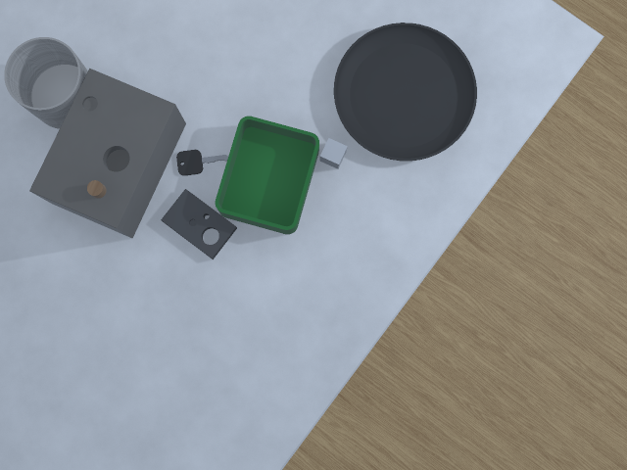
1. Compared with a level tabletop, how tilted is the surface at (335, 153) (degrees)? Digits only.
0
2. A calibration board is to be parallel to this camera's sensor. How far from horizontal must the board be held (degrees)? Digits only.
8
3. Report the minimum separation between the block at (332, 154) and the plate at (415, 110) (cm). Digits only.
1.2
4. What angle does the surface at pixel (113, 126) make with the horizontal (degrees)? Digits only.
0
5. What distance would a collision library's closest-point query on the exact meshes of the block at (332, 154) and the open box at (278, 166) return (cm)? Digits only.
0.3
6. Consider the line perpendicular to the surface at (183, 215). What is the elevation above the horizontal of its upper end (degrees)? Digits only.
90
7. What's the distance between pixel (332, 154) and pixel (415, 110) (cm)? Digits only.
10.9
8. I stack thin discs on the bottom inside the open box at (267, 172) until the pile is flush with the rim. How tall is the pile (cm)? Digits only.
2.9
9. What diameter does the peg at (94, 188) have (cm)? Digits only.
1.6
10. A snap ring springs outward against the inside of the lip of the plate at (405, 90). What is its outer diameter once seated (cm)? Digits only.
15.2
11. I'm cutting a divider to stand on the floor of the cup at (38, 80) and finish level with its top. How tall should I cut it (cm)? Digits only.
7.0
